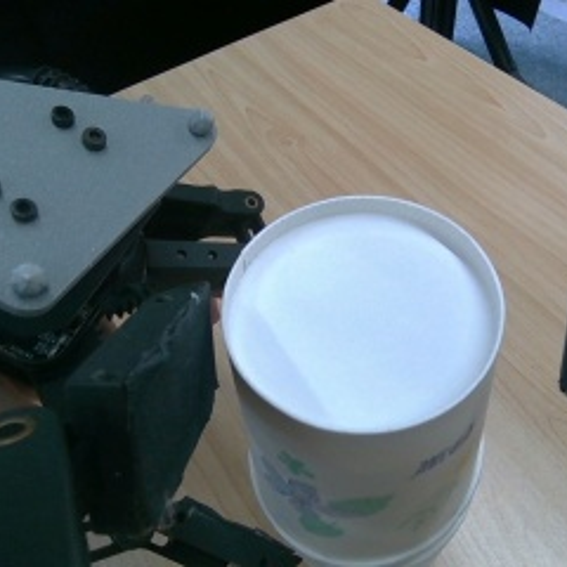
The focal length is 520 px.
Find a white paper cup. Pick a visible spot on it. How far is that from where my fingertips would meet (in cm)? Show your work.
Where the fingertips would meet: pixel (384, 312), depth ≈ 11.2 cm
White paper cup: pixel (365, 301), depth ≈ 12.0 cm
Ahead = object depth - fingertip depth = 12.0 - 11.2 = 0.8 cm
Right of the fingertips ≈ -0.4 cm
Down from the fingertips ≈ -0.2 cm
Straight-line distance = √(ahead² + right² + down²) = √(0.8² + (-0.4)² + (-0.2)²) = 0.9 cm
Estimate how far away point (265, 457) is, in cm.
12.9
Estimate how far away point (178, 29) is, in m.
1.224
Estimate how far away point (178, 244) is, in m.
0.167
